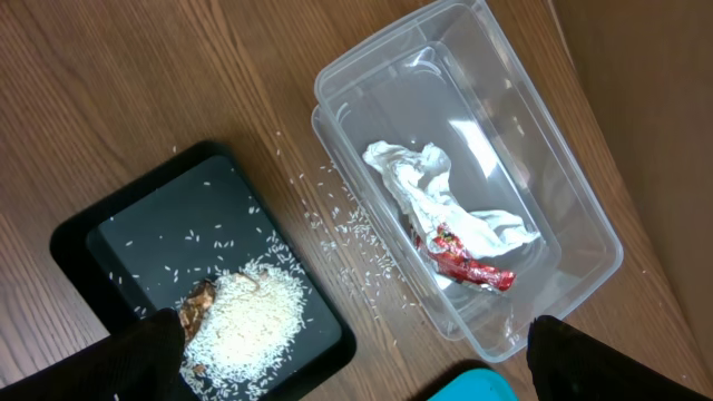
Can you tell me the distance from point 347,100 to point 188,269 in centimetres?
25.2

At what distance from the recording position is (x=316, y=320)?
1.341 ft

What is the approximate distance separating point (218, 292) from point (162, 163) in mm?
149

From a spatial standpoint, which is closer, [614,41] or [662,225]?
[614,41]

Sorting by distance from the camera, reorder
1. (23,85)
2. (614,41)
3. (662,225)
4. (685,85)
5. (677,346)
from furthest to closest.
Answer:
1. (677,346)
2. (662,225)
3. (614,41)
4. (685,85)
5. (23,85)

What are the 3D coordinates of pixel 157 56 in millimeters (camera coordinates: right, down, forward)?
(-212, -154, 379)

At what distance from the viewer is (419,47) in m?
0.420

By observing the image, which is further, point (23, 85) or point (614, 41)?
point (614, 41)

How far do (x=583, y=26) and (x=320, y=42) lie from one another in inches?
13.21

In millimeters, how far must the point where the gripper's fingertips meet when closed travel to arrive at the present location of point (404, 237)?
267

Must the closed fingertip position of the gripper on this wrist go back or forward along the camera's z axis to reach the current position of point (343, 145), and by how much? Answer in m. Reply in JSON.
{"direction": "forward", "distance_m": 0.234}

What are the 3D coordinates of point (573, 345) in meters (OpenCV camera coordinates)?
(0.046, 0.031, 0.077)

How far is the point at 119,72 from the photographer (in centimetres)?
37.2

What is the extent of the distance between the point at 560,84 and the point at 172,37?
18.74 inches

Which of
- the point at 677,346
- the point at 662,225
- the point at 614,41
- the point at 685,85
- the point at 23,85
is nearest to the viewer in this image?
the point at 23,85

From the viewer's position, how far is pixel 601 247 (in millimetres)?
373

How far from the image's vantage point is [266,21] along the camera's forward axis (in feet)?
1.315

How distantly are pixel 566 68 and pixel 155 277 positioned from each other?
1.841ft

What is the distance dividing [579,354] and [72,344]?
45.8cm

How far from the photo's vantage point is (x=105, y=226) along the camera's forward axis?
365 mm

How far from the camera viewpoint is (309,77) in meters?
0.409

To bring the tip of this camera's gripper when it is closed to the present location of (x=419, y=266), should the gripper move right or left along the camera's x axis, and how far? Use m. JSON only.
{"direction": "right", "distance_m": 0.063}

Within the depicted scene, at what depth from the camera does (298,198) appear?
0.406m

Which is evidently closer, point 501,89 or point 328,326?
point 501,89

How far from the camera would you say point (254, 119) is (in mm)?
398

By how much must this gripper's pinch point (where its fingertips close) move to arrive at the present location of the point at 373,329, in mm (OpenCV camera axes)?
(19, 115, 327)

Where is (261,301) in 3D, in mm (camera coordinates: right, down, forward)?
(-106, 108, 394)
